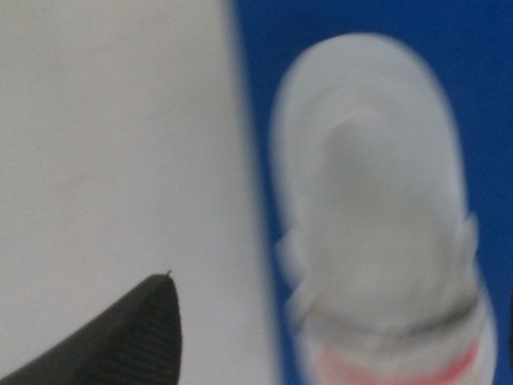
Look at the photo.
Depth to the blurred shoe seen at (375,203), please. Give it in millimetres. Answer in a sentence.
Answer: The blurred shoe seen at (375,203) sits about 156 millimetres away.
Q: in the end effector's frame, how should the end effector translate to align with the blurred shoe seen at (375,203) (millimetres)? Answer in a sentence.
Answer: That's 10 millimetres right and 7 millimetres up.
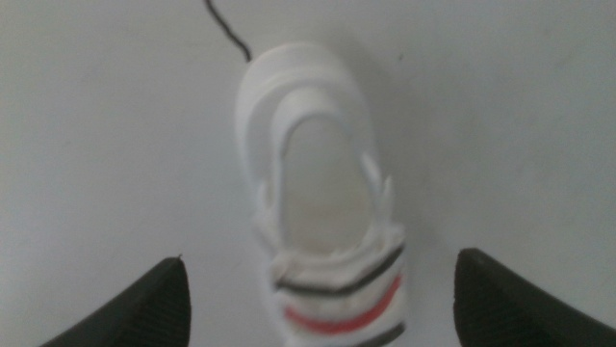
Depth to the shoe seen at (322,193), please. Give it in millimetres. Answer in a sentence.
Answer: The shoe seen at (322,193) sits about 149 millimetres away.
